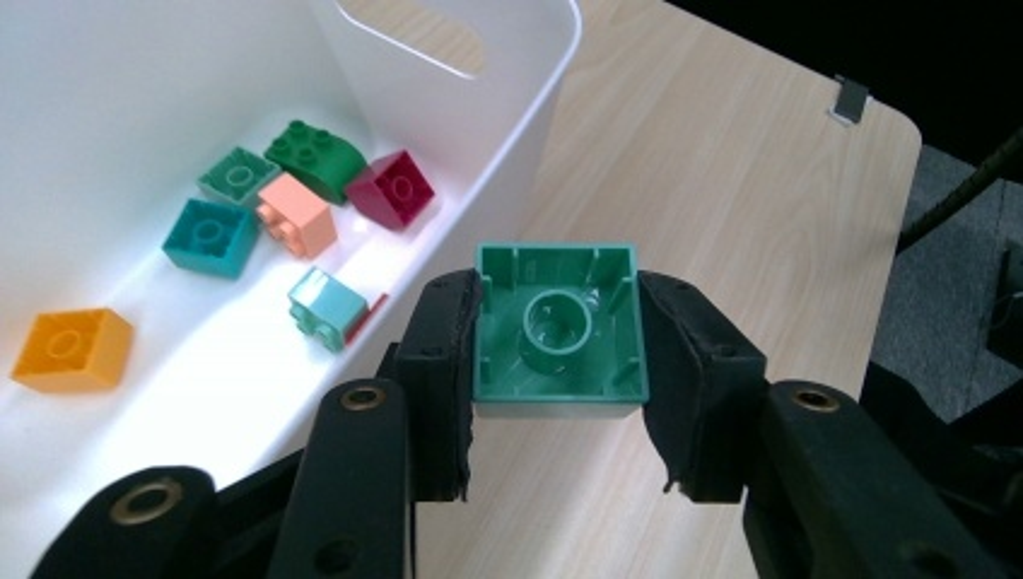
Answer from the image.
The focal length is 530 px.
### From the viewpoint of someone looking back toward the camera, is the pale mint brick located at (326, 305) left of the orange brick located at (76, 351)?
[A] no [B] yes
[B]

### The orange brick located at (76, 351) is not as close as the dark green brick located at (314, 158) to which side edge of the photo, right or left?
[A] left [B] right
[B]

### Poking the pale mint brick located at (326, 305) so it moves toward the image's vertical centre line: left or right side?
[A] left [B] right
[A]

